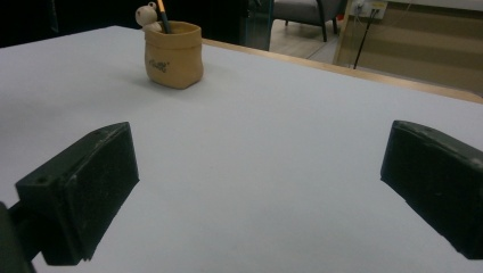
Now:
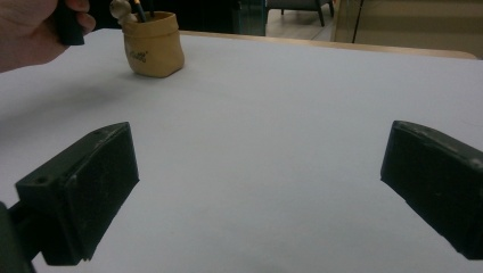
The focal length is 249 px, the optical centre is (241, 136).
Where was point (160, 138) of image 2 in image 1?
[180, 157]
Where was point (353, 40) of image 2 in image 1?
[356, 61]
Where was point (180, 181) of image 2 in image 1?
[204, 208]
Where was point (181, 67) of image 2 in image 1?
[199, 80]
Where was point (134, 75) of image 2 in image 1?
[151, 83]
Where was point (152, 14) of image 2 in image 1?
[176, 24]
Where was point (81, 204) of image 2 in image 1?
on the gripper
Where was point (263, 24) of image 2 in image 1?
[268, 34]
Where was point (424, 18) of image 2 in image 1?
[425, 48]
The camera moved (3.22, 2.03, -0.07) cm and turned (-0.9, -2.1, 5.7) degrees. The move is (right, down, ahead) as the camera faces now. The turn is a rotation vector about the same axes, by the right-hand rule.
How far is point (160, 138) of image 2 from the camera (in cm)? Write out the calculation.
Same point in image 1: (180, 157)
Lens distortion: small
With the camera's turn undone = (180, 157) rotated by (0.9, 2.1, -5.7) degrees = (192, 158)
Parallax in x = 192 - 160 = 32 px
Pixels from centre = 192 - 241 = -49 px
Depth = (focal length * move right - pixels from centre * move ahead) / parallax = (249 * 3.22 - (-49) * (-0.07)) / 32 = (801.78 - 3.43) / 32 = 798.35 / 32 = 24.9 cm
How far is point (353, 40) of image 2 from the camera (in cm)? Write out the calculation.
Same point in image 1: (356, 61)
Lens distortion: small
With the camera's turn undone = (356, 61) rotated by (0.9, 2.1, -5.7) degrees = (359, 44)
Parallax in x = 359 - 353 = 6 px, too small to triangulate
Estimated depth: about 140.6 cm
